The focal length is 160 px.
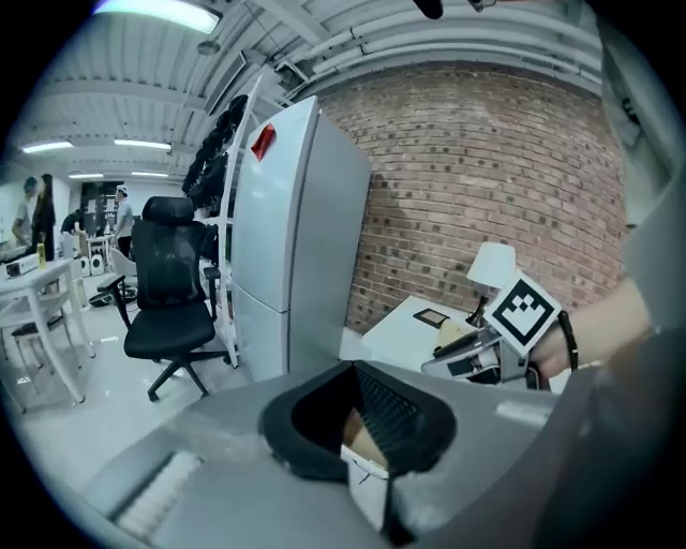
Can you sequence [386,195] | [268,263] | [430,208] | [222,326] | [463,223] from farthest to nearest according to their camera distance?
1. [222,326]
2. [386,195]
3. [430,208]
4. [463,223]
5. [268,263]

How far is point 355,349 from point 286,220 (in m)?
0.985

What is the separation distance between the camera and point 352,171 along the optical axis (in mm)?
716

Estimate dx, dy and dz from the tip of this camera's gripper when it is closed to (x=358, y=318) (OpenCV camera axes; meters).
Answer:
(0.077, 0.241, 0.993)

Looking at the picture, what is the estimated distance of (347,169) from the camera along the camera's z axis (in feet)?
2.255

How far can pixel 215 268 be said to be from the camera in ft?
2.520

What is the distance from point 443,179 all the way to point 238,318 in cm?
139.7

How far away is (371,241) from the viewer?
98.7 cm

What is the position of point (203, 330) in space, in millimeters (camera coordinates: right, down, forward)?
(-738, 279, 652)

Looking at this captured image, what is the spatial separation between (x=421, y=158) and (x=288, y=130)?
0.716m

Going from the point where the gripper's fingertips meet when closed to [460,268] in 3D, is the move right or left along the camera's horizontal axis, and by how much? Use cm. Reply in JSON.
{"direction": "right", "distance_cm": 58.6}

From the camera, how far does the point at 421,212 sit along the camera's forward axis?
80.9cm

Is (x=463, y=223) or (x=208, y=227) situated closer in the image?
(x=463, y=223)

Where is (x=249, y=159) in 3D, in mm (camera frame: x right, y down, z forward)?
(-474, -576, 619)

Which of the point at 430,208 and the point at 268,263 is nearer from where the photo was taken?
the point at 268,263

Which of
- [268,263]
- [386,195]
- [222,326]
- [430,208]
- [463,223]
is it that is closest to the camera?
[268,263]

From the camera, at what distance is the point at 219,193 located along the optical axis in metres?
0.684

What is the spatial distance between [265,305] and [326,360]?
2.105 feet

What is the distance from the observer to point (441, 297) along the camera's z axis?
81.1 cm

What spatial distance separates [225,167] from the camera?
2.146 feet

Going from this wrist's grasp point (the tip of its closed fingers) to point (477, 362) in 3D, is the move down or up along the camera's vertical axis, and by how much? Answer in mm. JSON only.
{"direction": "down", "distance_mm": 52}

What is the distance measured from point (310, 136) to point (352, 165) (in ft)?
0.957

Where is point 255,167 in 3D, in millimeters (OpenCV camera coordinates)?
(-405, -488, 588)

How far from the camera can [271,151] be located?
1.707 feet

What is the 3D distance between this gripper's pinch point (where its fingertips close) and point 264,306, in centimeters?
64.6

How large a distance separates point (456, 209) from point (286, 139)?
2.760 ft
